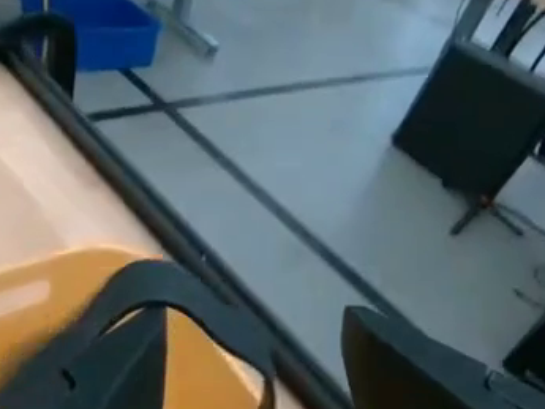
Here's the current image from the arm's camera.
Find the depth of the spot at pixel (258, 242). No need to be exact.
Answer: 1.8 m.
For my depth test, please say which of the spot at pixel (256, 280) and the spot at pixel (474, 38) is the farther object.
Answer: The spot at pixel (474, 38).
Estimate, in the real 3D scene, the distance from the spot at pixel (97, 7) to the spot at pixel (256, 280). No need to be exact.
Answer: 1.6 m.
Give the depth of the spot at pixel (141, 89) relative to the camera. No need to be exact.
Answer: 2.3 m.
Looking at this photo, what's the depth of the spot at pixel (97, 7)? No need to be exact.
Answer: 2.4 m.
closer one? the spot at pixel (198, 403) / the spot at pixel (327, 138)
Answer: The spot at pixel (198, 403).
